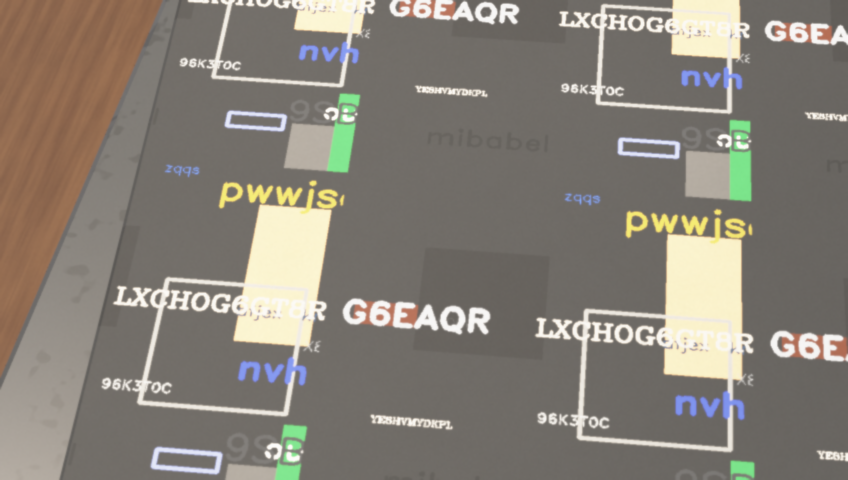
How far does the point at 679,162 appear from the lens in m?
0.37

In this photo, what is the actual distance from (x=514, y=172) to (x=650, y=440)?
0.218 ft

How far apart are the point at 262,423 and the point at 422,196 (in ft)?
0.20

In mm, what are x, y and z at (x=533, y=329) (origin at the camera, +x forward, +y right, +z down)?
(343, 21, 17)

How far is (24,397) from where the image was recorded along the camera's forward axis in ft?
1.34

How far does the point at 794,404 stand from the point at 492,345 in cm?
5.6

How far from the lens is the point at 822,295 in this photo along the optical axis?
34.7 cm

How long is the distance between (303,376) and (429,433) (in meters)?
0.03

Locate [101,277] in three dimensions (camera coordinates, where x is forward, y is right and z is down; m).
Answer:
(0.429, -0.076, 0.009)

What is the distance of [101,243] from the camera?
1.427 feet

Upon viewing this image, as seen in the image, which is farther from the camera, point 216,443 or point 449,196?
point 449,196

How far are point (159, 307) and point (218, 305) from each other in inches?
0.44

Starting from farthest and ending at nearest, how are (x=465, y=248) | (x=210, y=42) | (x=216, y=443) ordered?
(x=210, y=42) > (x=465, y=248) > (x=216, y=443)

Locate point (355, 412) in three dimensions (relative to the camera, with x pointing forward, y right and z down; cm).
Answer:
(33.3, -1.3, 3.1)

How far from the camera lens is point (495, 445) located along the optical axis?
0.33 m

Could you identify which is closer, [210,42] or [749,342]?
[749,342]

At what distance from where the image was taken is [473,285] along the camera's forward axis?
13.77 inches

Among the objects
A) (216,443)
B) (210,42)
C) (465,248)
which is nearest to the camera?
(216,443)

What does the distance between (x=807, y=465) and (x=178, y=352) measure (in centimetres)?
11.7

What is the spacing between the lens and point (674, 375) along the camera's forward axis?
1.105 ft

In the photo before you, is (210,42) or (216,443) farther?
(210,42)

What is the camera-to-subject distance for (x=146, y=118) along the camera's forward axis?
18.06 inches

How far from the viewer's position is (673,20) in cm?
39.1
